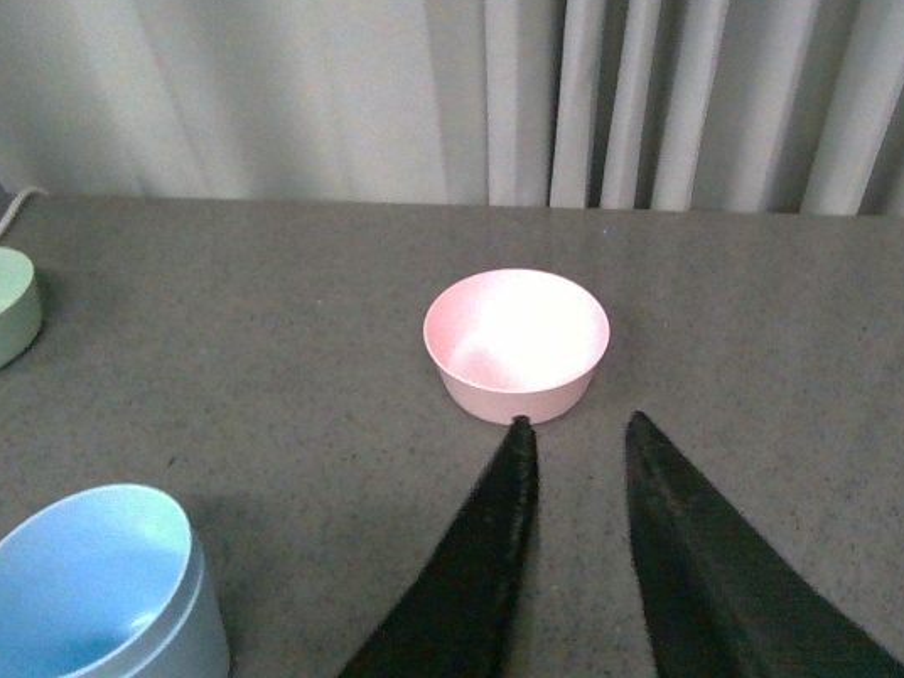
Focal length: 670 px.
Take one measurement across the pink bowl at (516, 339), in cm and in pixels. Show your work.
Physical span ≈ 11.5 cm
Opposite edges: (427, 347), (606, 347)
Span in the image = 606 − 427 = 179 px
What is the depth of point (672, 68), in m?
0.57
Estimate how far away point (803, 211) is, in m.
0.67
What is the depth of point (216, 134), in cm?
62.6
